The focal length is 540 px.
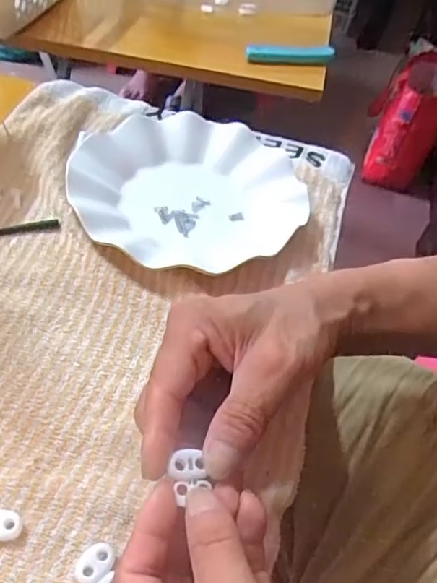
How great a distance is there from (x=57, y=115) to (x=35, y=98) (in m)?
0.053

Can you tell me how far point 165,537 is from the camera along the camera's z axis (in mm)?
233

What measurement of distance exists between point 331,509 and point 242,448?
0.172m

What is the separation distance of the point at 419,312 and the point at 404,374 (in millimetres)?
103

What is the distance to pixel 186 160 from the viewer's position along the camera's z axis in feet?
1.597

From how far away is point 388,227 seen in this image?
4.600 feet

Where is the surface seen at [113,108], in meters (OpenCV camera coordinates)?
(-0.104, -0.175, 0.531)

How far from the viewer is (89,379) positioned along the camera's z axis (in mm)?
332

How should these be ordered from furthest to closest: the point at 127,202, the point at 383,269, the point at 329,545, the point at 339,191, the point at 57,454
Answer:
the point at 339,191 → the point at 127,202 → the point at 329,545 → the point at 383,269 → the point at 57,454

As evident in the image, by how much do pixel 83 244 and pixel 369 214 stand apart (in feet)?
3.652

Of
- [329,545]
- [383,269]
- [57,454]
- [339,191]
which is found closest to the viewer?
[57,454]

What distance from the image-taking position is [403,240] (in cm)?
140.3

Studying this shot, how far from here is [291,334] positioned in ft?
0.906

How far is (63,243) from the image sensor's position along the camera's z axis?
0.403m

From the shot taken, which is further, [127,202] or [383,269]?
[127,202]

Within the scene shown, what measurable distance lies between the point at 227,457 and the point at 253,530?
34mm

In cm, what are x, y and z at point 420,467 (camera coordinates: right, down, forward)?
(13.9, 12.4, 39.3)

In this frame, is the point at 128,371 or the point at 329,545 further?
the point at 329,545

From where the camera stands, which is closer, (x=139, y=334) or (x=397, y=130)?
(x=139, y=334)

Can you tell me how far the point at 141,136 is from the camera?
48.2cm

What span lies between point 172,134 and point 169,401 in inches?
11.96

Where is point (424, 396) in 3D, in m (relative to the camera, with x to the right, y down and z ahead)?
(0.146, 0.078, 0.414)

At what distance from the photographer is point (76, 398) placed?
322mm
